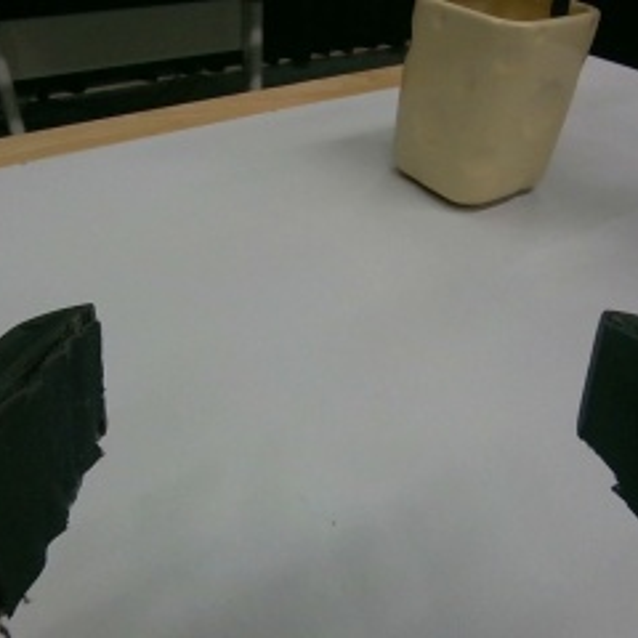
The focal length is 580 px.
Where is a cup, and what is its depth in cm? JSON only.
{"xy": [498, 54], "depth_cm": 30.1}
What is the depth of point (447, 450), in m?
0.225
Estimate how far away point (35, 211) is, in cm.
34.4
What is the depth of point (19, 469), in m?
0.070
